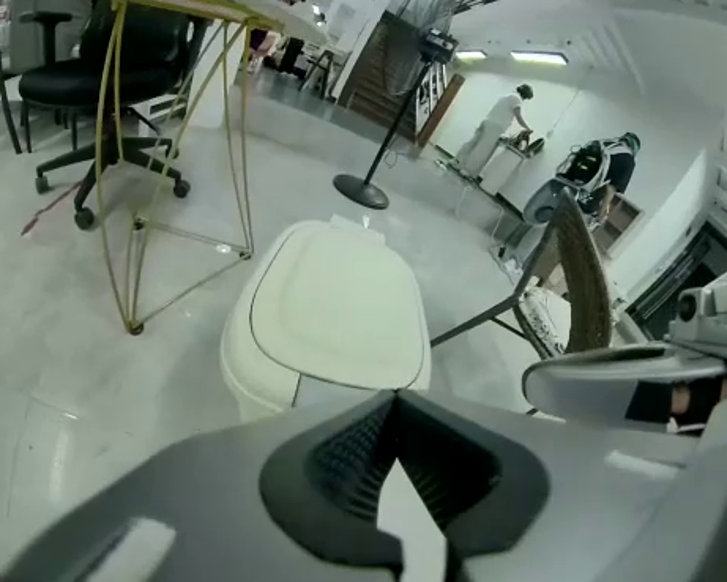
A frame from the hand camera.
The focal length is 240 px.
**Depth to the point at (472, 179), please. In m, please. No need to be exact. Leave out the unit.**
3.19

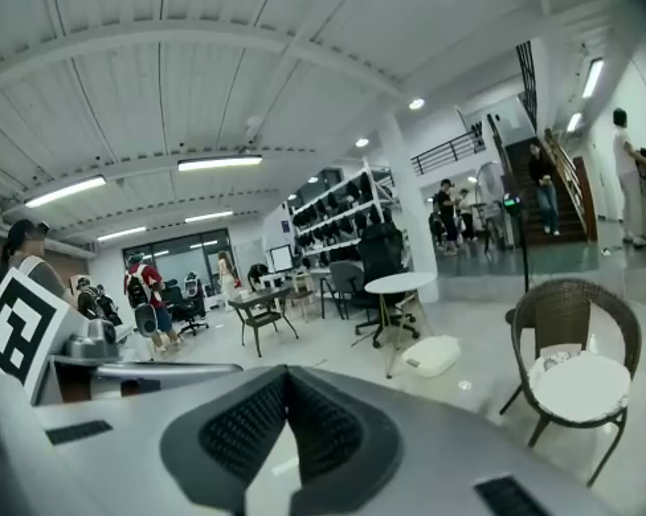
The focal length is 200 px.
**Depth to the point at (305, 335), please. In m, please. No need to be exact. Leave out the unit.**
2.36

